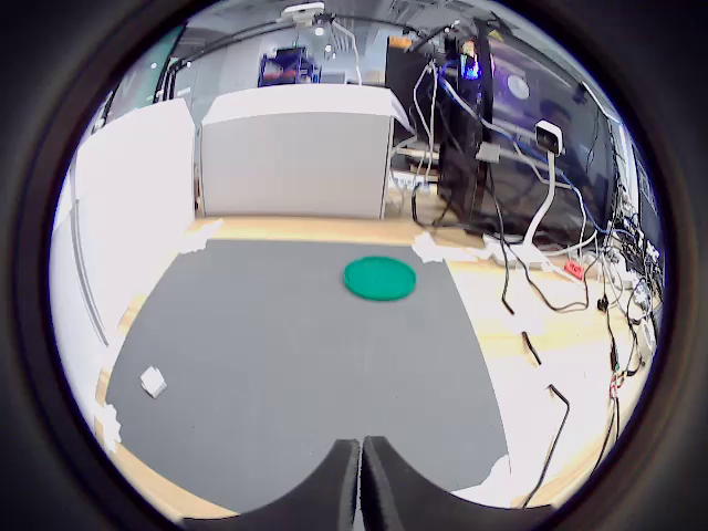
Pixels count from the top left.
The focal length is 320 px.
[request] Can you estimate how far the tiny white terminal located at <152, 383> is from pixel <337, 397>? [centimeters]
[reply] Looks like 17.7cm.
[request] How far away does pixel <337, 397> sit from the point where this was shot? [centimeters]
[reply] Approximately 23.3cm.
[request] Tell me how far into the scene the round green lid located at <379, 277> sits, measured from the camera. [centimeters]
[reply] Roughly 37.8cm.
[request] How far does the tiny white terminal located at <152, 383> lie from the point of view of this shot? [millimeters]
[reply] 196mm, roughly.
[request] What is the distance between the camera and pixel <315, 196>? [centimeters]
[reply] Somewhere near 51.5cm.
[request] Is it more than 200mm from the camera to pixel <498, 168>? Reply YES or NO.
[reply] YES
